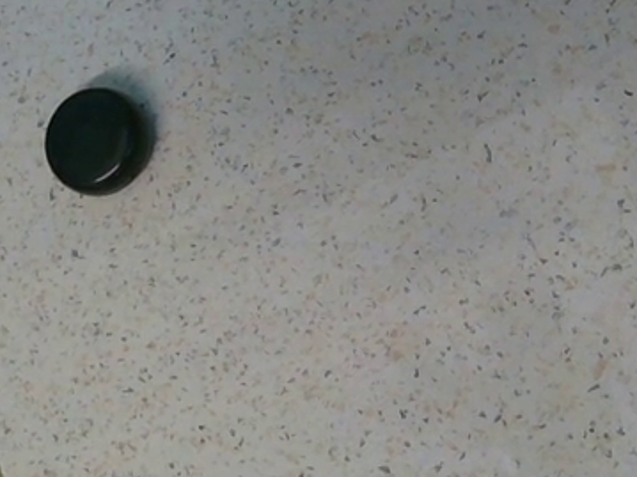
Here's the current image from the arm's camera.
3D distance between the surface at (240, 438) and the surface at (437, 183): 5.3 inches
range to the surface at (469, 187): 11.0 inches
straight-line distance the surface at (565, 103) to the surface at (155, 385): 8.2 inches
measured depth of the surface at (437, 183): 11.1 inches
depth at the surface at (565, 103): 10.7 inches
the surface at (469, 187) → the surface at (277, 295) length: 3.6 inches
